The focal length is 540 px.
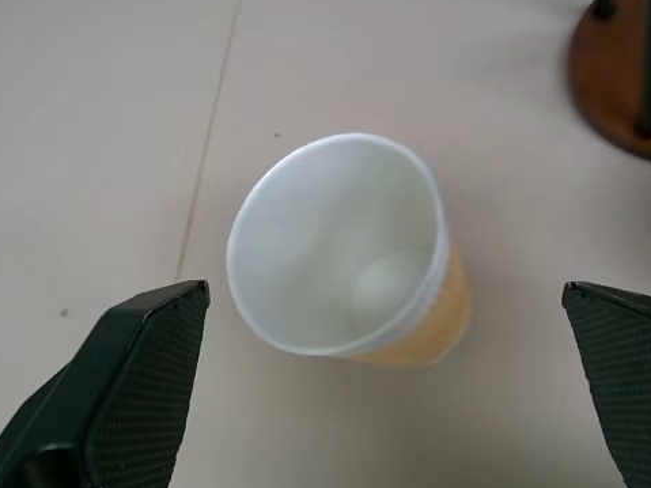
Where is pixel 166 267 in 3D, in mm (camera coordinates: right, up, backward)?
(-91, -13, -306)

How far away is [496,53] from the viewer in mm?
263

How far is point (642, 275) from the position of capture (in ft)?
0.667

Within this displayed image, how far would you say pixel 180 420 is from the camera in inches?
3.43

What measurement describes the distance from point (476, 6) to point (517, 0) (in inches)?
0.79

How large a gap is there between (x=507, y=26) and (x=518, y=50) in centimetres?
1.6

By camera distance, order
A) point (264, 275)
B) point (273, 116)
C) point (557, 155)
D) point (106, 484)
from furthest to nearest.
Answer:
point (273, 116) > point (557, 155) > point (264, 275) > point (106, 484)

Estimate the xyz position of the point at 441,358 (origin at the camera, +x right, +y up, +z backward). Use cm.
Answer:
(4.7, -4.7, -21.8)

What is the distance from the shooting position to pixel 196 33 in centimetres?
36.7

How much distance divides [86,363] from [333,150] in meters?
0.123

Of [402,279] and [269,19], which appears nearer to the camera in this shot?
[402,279]

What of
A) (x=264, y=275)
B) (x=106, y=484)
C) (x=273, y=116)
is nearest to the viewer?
(x=106, y=484)

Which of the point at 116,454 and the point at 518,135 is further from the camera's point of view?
the point at 518,135

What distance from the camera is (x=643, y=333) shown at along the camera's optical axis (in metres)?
0.078

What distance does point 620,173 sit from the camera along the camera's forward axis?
0.724 ft

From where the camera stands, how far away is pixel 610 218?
21.6 cm

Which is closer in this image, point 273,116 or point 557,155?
point 557,155

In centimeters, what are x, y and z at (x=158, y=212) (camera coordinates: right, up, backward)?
(-10.1, 1.9, -32.4)

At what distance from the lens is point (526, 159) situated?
0.786ft

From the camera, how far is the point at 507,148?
9.64 inches

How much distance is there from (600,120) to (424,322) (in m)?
0.134

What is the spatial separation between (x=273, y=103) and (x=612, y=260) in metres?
0.199

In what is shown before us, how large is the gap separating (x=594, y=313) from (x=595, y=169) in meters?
0.153
